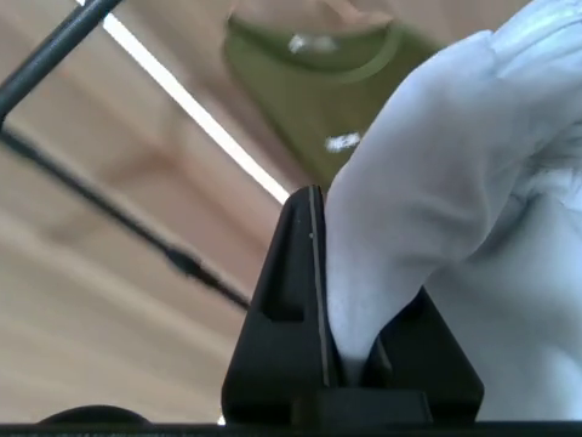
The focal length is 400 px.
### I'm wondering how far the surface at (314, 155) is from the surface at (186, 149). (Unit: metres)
Approximately 0.256 m.

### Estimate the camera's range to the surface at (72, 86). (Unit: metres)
Approximately 0.604 m.

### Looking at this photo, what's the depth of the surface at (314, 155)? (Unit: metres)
Approximately 0.620 m.

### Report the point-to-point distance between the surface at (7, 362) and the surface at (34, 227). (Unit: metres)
Approximately 0.415 m.

